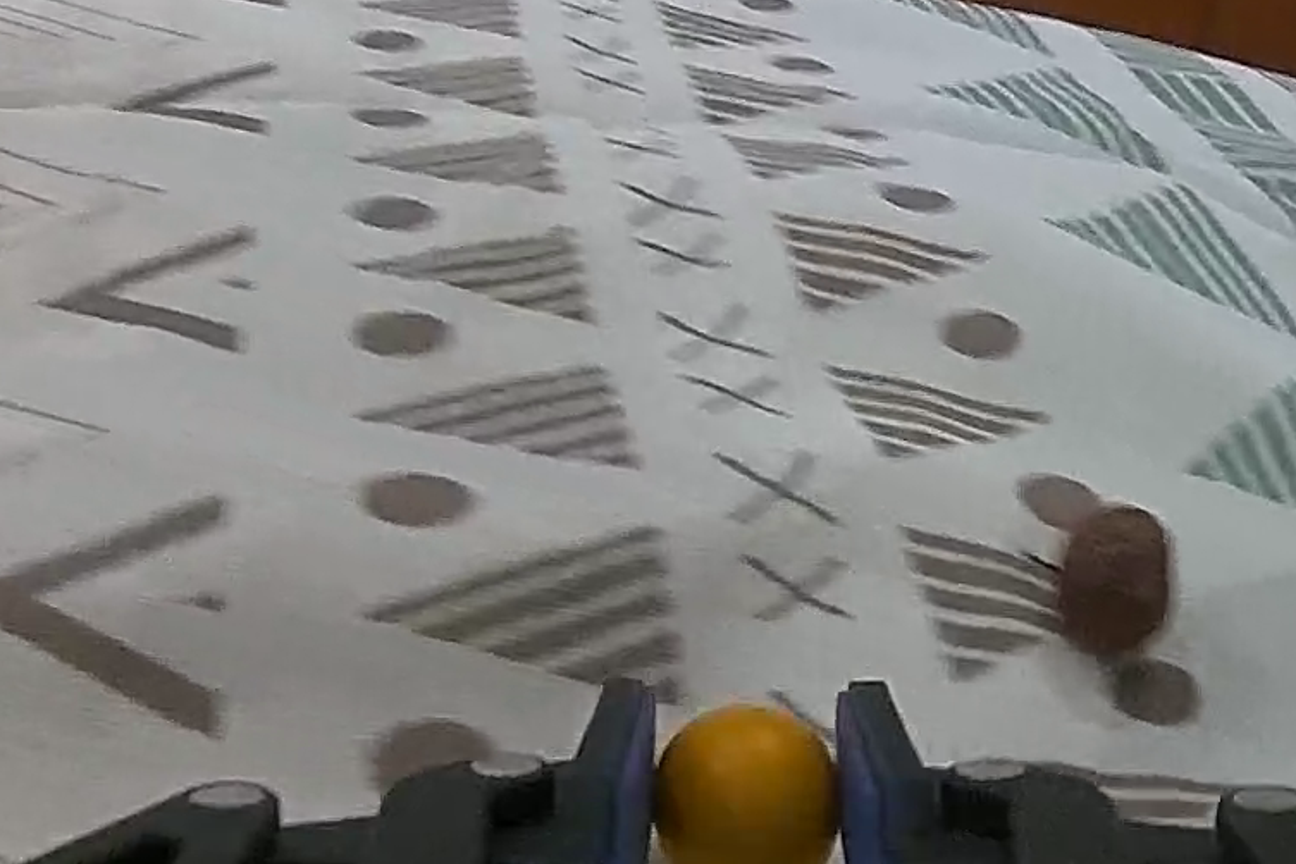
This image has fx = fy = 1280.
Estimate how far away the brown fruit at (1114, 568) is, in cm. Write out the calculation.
Physical size ≈ 2.7 cm
Edge pixels: (1114, 506), (1114, 656)
Apparent size = 656 - 506 = 150 px
Distance from the camera = focal length · physical size / apparent size = 1280 · 2.7 / 150 = 23.0 cm
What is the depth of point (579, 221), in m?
0.29
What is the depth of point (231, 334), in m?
0.23
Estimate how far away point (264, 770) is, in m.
0.17
